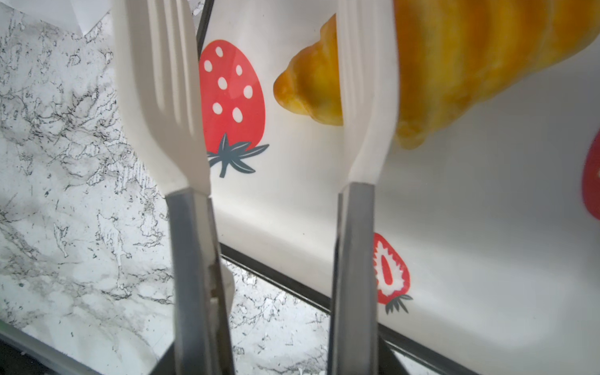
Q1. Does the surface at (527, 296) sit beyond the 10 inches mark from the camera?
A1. No.

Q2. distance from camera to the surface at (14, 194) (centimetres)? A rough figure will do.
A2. 25 centimetres.

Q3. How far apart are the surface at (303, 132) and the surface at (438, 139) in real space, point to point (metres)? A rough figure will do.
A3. 0.08 metres.

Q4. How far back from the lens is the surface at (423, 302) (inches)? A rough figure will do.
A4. 7 inches.

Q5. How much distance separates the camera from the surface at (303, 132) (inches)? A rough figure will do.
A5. 7 inches.

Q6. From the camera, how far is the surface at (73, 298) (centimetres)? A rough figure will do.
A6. 24 centimetres.

